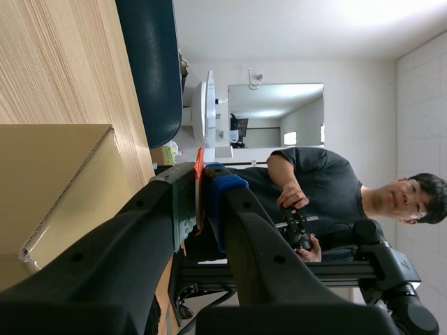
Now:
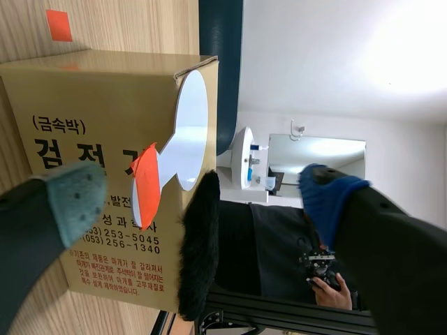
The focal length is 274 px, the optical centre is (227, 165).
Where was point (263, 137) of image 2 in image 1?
[222, 89]
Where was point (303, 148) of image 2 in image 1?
[263, 94]
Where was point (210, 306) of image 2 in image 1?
[183, 281]
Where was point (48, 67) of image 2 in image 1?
out of view
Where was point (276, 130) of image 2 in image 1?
[234, 80]
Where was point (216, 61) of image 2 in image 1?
[111, 131]
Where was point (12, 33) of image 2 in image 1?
out of view
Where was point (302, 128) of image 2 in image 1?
[260, 76]
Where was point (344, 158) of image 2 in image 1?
[305, 99]
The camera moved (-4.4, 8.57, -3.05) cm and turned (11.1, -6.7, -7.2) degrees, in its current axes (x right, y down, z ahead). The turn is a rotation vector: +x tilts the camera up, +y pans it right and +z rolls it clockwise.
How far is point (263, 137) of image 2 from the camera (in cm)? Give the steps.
In image 1: (222, 89)
Lens distortion: small
Without the rotation = (222, 89) rotated by (-11.1, 6.7, 7.2) degrees = (260, 145)
Disparity in y = 145 - 137 = 8 px, too small to triangulate
Depth ≈ 277.4 cm
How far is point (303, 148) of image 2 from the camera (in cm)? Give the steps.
In image 1: (263, 94)
Lens distortion: small
Without the rotation = (263, 94) rotated by (-11.1, 6.7, 7.2) degrees = (300, 155)
Disparity in y = 155 - 148 = 7 px, too small to triangulate
Depth ≈ 281.4 cm
